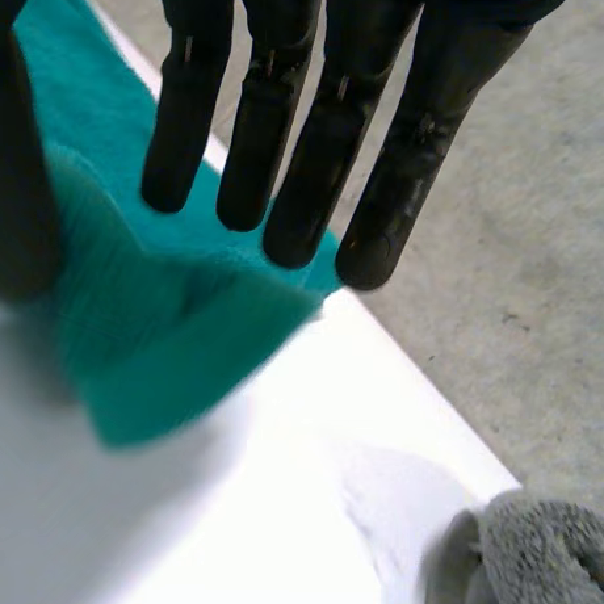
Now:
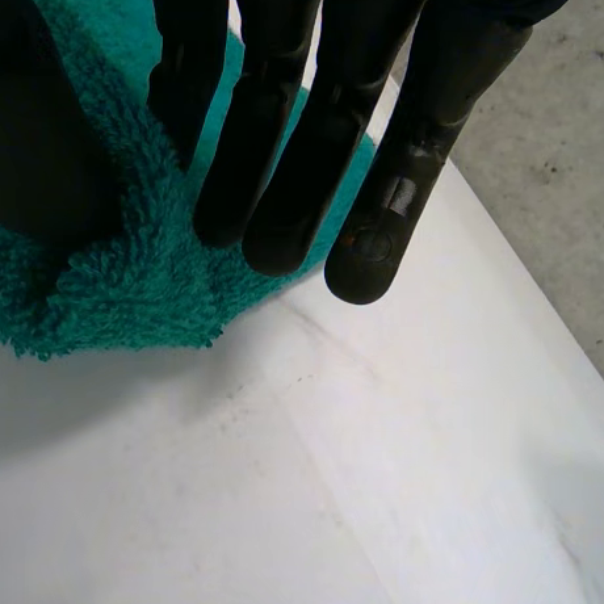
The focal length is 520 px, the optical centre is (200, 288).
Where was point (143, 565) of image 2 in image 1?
out of view
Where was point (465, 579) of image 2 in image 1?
[160, 527]
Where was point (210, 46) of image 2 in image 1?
moved
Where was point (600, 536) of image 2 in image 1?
[407, 514]
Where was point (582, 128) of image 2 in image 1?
[375, 160]
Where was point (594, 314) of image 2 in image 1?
[421, 331]
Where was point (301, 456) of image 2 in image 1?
out of view
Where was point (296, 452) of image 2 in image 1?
out of view
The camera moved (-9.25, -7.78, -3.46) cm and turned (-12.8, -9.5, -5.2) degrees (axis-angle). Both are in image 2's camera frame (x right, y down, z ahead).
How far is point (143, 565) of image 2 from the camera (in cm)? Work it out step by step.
In image 1: out of view, so can't triangulate
Depth by eye ≈ 12.2 cm
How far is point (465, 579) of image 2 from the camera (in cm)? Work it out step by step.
In image 1: (160, 527)
Lens distortion: small
Without the rotation = (160, 527) rotated by (12.8, 9.5, 5.2) degrees = (231, 397)
Disparity in x = 231 - 465 = -234 px
Pixels from centre = 231 - 200 = 31 px
Depth = (focal length × move right - pixels from centre × move ahead) / disparity = (520 × (-9.25) - 31 × (-3.46)) / (-234) = (-4810 - (-107.26)) / (-234) = -4702.74 / (-234) = 20.1 cm
